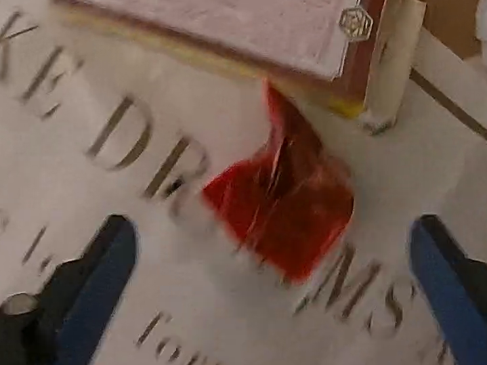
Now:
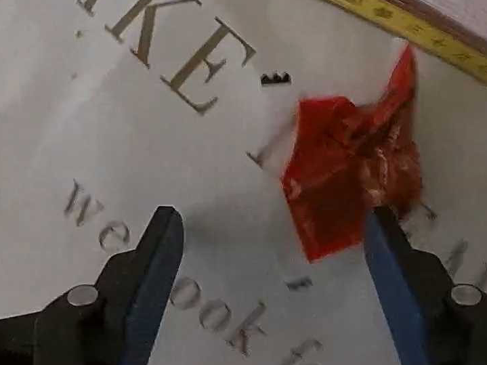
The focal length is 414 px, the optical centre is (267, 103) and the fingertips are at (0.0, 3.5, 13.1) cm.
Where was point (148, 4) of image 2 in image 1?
[4, 37]
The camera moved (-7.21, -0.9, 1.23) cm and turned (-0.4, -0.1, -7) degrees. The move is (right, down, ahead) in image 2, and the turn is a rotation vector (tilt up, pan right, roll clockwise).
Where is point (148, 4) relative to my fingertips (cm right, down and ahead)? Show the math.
Match in image 1: (4, 37)
Lens distortion: too large to triangulate
Estimated depth: about 15.6 cm
Right of the camera: about -4.7 cm
Down from the camera: about -3.9 cm
Offset = (right, down, depth) - fingertips = (-4.7, -3.9, 15.6) - (0.0, 3.5, 13.1) = (-4.7, -7.4, 2.5) cm
Is that point where the fingertips would close? no
